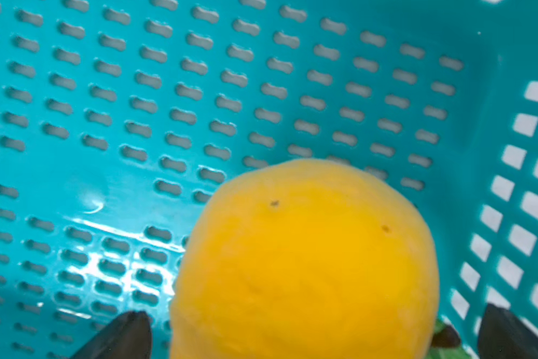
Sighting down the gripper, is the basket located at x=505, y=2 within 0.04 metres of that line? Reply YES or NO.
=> NO.
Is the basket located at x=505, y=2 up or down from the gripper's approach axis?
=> Up.
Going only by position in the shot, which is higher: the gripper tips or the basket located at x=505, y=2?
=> The basket located at x=505, y=2.
